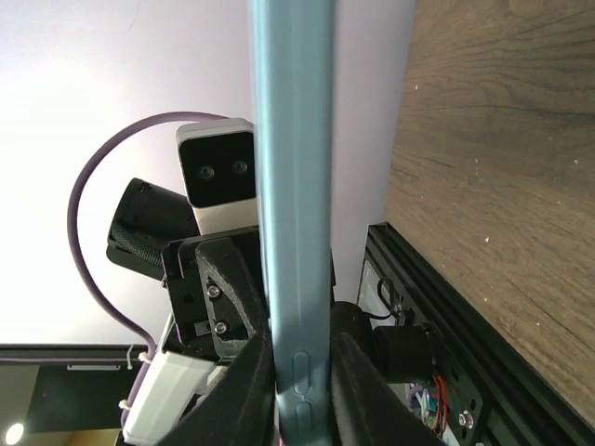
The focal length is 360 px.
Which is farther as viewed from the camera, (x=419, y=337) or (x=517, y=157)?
(x=419, y=337)

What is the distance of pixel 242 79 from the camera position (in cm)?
58.1

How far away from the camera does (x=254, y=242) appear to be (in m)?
0.205

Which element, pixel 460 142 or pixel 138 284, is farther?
pixel 138 284

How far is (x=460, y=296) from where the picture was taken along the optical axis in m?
0.378

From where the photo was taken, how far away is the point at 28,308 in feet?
2.289

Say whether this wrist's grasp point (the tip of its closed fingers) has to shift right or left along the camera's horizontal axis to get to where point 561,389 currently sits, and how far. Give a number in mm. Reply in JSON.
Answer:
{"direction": "right", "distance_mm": 181}

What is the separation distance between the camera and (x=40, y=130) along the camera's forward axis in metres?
0.583

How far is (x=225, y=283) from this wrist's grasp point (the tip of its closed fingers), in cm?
7.8

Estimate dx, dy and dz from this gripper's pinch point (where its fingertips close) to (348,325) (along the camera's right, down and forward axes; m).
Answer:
(0.054, 0.074, 0.287)

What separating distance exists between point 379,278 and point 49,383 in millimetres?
744

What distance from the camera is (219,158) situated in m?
0.195

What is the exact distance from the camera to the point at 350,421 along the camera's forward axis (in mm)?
60

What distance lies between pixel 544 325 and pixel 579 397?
0.158ft

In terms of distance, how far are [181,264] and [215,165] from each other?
0.190 ft

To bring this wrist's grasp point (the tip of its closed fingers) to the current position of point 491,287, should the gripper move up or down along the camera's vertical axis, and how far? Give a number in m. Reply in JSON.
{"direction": "down", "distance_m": 0.024}

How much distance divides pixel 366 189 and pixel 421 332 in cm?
31.7

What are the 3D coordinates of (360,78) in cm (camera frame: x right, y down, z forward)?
(10.7, -24.0, 60.0)

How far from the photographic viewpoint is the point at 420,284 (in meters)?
0.463

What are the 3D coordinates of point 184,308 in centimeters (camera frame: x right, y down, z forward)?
(-6.5, 5.0, 21.3)

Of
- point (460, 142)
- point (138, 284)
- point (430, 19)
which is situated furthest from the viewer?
point (138, 284)

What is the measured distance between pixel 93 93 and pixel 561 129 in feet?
2.018

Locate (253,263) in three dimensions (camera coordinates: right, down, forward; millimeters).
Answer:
(-23, 22, 201)

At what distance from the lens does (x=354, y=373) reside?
0.068 metres

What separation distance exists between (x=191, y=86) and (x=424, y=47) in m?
0.352

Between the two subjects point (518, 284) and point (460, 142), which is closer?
point (518, 284)

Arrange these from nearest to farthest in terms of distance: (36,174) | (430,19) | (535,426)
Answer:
(535,426)
(430,19)
(36,174)
